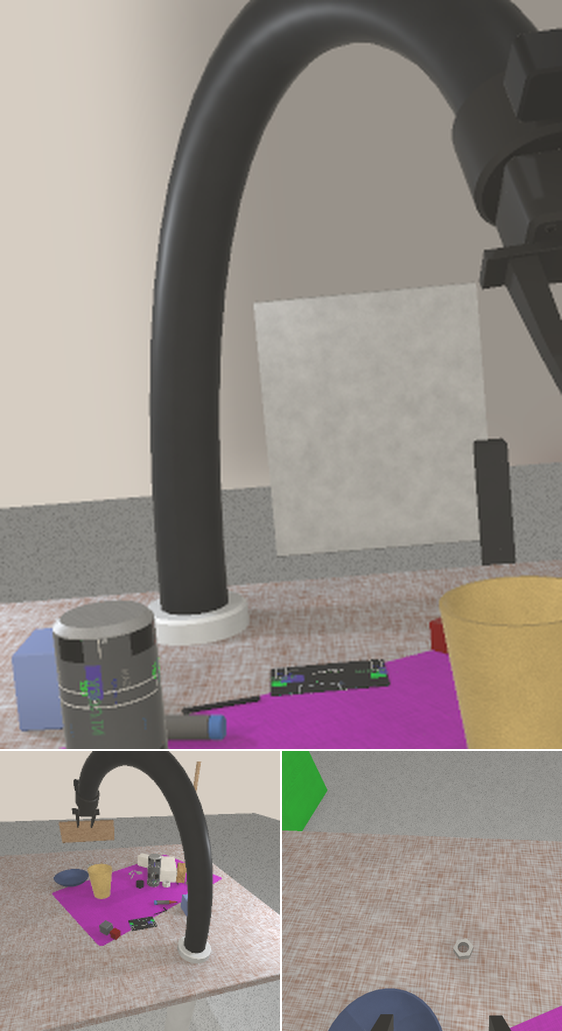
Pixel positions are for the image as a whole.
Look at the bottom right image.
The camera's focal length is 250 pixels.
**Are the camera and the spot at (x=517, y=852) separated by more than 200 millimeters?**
yes

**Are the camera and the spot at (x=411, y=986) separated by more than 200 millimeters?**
yes

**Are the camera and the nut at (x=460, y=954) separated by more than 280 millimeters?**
yes

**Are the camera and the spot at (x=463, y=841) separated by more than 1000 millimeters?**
no

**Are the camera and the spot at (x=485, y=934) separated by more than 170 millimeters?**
yes

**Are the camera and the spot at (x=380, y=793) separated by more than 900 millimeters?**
yes

